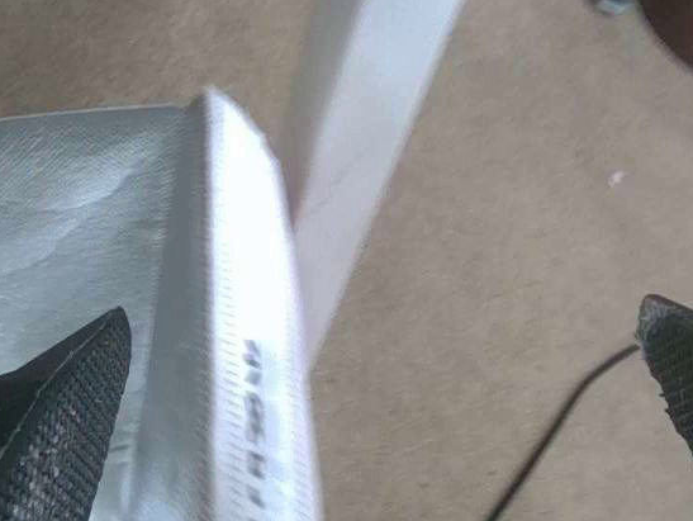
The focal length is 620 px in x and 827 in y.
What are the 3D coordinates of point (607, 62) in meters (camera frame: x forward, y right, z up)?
(0.901, 0.372, 0.211)

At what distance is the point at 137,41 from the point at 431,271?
33.8 centimetres

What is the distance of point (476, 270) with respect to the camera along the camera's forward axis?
2.002ft

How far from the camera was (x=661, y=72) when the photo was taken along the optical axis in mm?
943

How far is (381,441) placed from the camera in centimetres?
48.6

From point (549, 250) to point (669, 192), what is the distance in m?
0.240

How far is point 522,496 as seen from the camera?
50.2 centimetres

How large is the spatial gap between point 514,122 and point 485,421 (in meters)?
0.334

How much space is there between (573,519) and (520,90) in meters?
0.429

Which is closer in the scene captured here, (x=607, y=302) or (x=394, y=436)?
(x=394, y=436)

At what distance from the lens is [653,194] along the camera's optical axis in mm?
775

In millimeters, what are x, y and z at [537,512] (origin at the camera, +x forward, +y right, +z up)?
(498, 156, -155)

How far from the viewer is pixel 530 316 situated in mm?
603

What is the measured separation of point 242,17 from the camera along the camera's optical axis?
2.281ft

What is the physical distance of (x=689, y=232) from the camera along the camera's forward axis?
2.496ft

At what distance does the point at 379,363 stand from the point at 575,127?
42.3 cm

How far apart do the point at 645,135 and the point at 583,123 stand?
4.19 inches

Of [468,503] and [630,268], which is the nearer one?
[468,503]

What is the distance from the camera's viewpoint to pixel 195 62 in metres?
0.635

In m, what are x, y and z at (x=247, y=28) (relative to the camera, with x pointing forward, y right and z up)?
(0.688, -0.110, 0.190)
